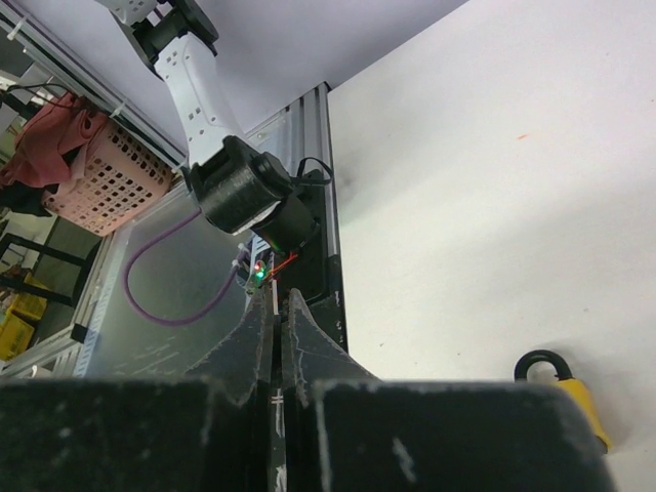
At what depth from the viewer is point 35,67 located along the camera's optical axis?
635mm

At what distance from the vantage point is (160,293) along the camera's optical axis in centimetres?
65.4

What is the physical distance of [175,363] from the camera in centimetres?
53.8

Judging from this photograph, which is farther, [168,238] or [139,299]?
[168,238]

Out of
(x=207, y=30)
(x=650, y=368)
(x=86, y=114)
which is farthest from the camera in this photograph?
(x=86, y=114)

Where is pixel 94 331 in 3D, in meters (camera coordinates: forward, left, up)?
(0.712, 0.395, -0.145)

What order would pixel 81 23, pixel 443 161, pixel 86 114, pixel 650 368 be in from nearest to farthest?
pixel 650 368, pixel 443 161, pixel 81 23, pixel 86 114

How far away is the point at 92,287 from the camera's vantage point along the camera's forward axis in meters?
0.83

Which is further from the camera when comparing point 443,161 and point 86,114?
point 86,114

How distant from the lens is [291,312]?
0.12 metres

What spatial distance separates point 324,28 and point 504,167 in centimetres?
38.4

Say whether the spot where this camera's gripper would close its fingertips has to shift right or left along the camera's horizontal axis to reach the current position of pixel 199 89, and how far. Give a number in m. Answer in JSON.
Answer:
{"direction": "left", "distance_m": 0.125}

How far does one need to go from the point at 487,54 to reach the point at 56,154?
66.7cm

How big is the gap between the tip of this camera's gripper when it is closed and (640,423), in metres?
0.24

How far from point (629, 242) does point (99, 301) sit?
765 mm

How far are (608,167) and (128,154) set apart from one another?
71.5 cm

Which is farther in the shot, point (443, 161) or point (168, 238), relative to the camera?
point (168, 238)

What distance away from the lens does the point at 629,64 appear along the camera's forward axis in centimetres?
40.5

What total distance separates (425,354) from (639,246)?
0.16 metres

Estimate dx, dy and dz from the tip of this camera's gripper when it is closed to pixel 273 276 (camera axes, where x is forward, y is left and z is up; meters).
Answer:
(0.356, 0.047, -0.017)

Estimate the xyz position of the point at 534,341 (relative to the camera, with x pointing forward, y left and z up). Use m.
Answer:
(0.323, -0.143, -0.067)

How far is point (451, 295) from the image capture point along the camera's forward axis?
379 mm

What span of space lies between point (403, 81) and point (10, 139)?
654 millimetres

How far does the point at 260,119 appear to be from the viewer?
771 millimetres

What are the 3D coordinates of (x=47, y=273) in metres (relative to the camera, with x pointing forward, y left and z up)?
(3.408, 2.300, -0.223)

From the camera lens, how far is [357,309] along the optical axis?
42.8cm

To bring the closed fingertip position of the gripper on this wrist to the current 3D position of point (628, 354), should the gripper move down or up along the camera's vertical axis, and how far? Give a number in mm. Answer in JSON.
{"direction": "down", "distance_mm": 49}
